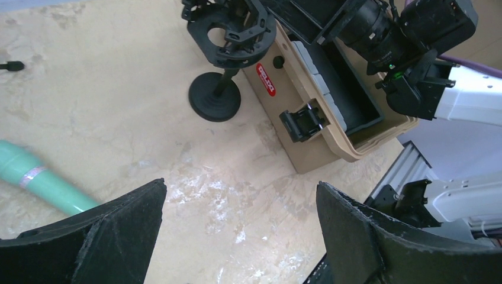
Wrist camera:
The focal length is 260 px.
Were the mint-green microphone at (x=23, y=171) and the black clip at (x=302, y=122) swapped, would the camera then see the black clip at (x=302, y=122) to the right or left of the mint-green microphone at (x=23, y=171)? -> left
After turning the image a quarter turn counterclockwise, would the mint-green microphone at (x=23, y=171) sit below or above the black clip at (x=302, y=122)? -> below
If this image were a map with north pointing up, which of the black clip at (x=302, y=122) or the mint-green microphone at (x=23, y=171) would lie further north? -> the black clip
